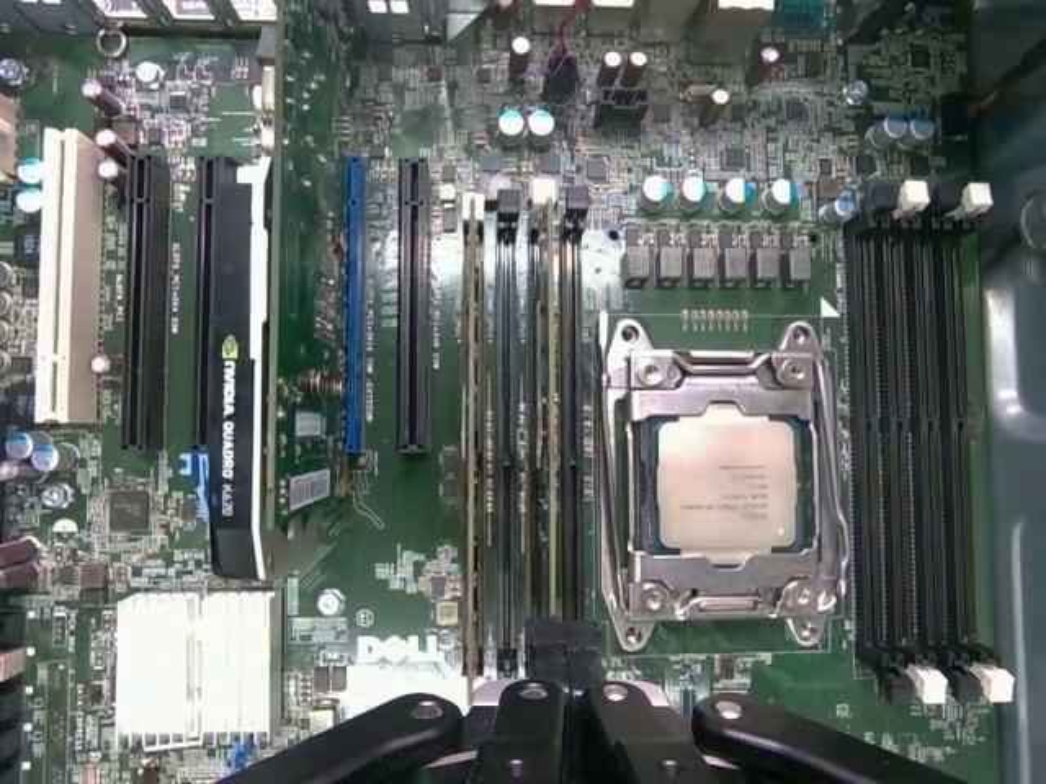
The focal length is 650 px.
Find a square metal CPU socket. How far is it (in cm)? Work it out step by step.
Pixel: (728, 490)
Edge pixels: (719, 351), (724, 618)
Span in the image = √((724 − 719)² + (618 − 351)²) = 267 px
True span ≈ 8.2 cm
Depth = focal length × true span / span in the image = 650 × 8.2 / 267 = 20.0 cm
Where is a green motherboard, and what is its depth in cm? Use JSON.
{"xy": [425, 539], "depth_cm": 20.0}
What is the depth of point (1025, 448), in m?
0.200
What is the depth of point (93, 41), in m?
0.203
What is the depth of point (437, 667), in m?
0.198
